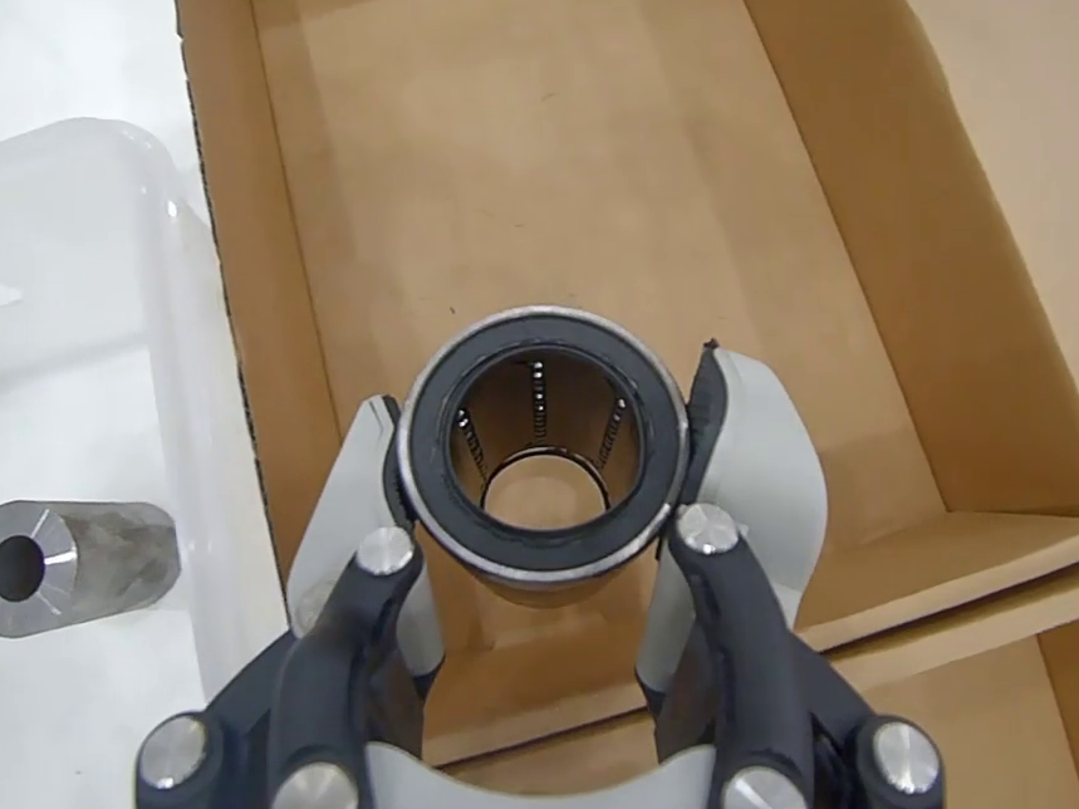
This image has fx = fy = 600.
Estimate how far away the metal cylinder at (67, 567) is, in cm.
16.9
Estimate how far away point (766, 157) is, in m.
0.23
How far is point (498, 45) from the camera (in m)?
0.24
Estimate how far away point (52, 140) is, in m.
0.13
